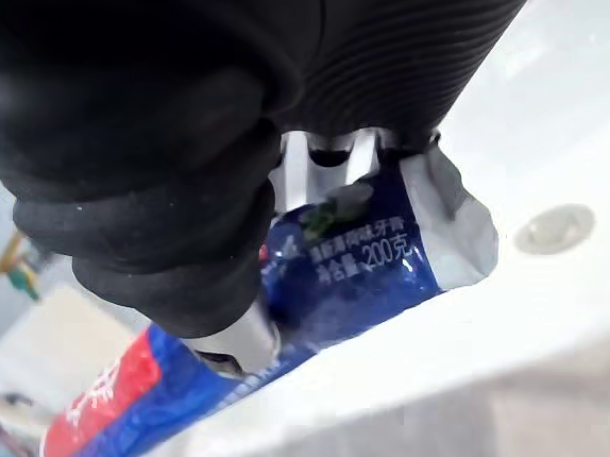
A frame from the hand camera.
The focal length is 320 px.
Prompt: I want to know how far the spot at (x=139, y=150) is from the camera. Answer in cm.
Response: 4.2cm

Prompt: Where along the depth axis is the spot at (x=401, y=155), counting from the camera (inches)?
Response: 3.8in

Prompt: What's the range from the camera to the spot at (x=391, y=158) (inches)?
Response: 3.8in

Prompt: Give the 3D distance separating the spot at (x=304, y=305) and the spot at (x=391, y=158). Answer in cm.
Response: 5.0cm

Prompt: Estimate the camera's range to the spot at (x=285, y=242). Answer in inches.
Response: 3.8in

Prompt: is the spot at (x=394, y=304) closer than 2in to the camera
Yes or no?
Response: No

